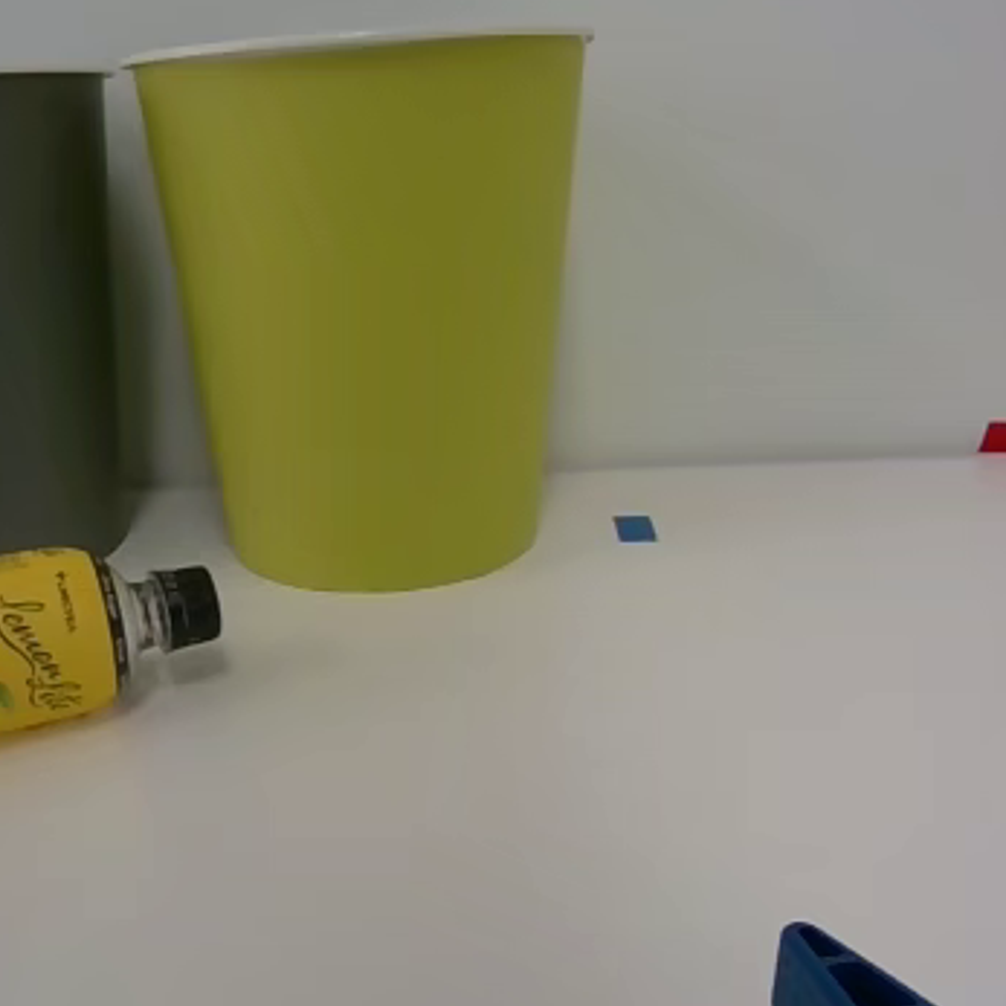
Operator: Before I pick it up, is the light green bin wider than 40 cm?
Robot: no
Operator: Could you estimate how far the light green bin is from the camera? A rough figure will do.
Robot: The range from the camera to the light green bin is 46 cm.
